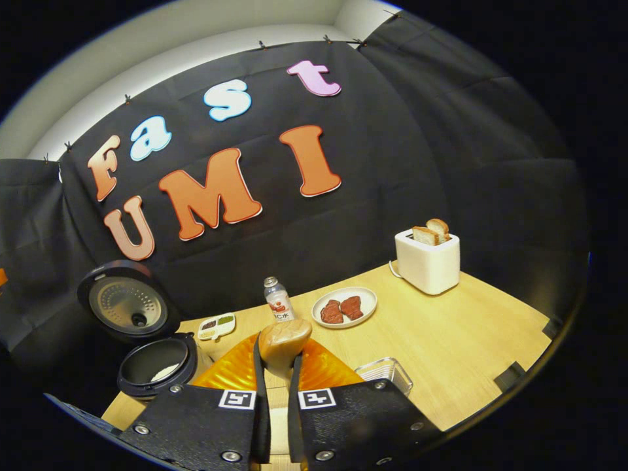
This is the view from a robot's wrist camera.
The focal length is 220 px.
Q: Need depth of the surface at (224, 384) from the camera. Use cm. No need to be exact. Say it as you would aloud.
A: seven centimetres
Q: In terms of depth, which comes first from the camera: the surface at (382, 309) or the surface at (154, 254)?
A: the surface at (382, 309)
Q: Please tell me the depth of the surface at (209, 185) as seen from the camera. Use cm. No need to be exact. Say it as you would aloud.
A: sixty-eight centimetres
